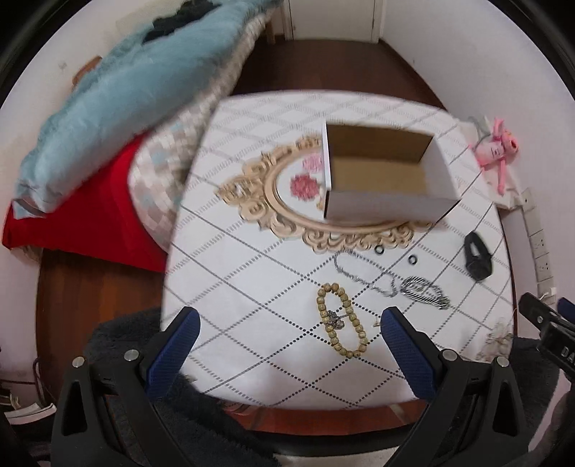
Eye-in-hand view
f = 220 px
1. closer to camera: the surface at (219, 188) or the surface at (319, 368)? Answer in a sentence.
The surface at (219, 188) and the surface at (319, 368) differ in depth, and the closer of them is the surface at (319, 368).
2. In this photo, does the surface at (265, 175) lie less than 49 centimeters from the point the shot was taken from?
yes
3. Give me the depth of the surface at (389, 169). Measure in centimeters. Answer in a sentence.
The picture puts the surface at (389, 169) at a depth of 31.1 centimeters.
